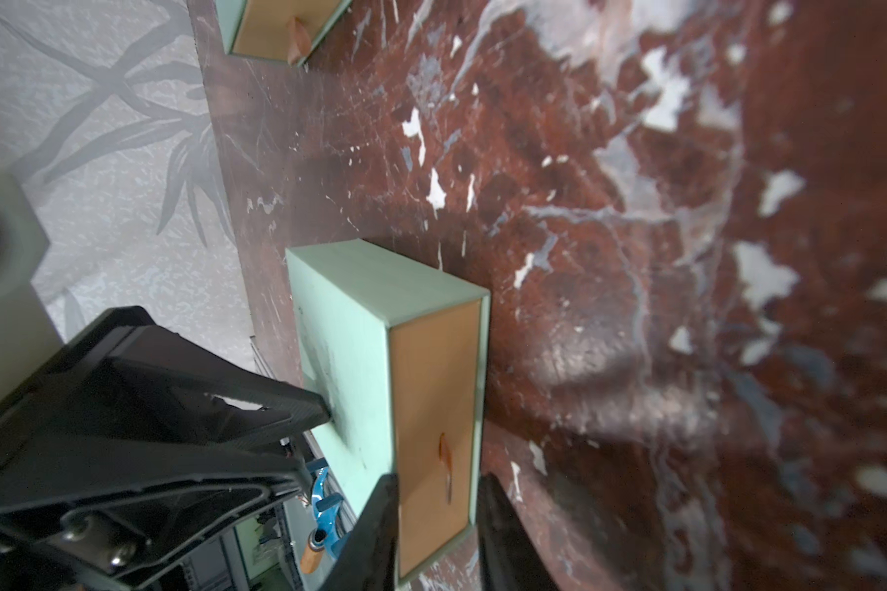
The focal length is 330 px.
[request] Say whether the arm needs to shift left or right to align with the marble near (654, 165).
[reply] right
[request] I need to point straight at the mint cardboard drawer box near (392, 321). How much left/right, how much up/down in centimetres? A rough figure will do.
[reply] left 1 / up 5
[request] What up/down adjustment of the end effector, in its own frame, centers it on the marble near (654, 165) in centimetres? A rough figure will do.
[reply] up 8
